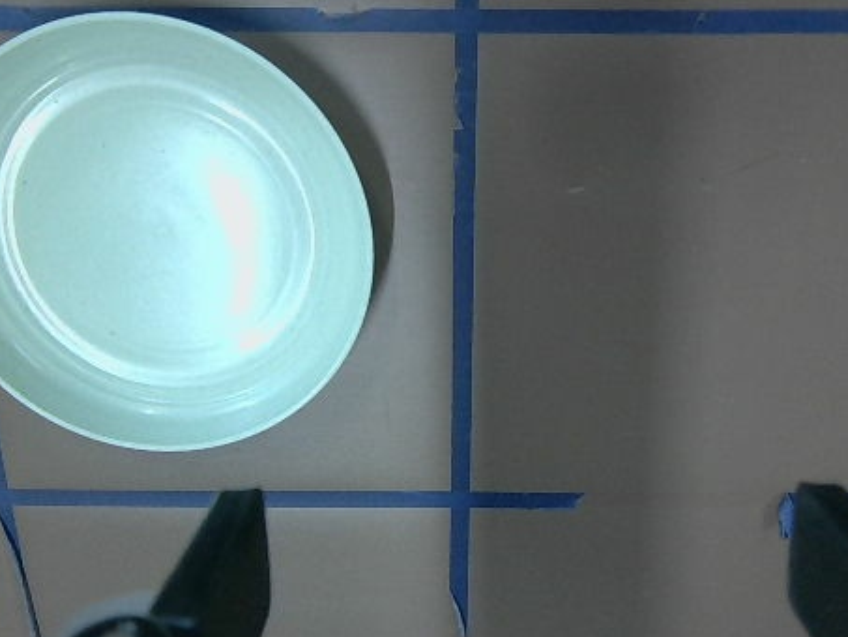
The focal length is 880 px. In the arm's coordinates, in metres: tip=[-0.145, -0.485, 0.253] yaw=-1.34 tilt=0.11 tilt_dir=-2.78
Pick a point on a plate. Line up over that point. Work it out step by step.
Plate: pixel (143, 222)
Where the gripper would land: (492, 206)
Gap right in the picture: about -0.158 m
Gap up in the picture: about -0.004 m
Picture right, in the arm's axes = (cos(yaw), sin(yaw)) = (cos(-1.34), sin(-1.34)) = (0.229, -0.973)
Picture up, in the arm's axes = (-sin(yaw), cos(yaw)) = (0.973, 0.229)
Move = gap right * picture right + gap up * picture up = -0.158 * (0.229, -0.973) + (-0.004) * (0.973, 0.229) = (-0.040, 0.153) m
Goal = tip + move = (-0.145, -0.485) + (-0.040, 0.153) = (-0.185, -0.332) m
Length of the move = sqrt((-0.040)^2 + 0.153^2) = 0.158 m
Lined up to begin with (within 0.02 m)? 0.158 >= 0.02, so no
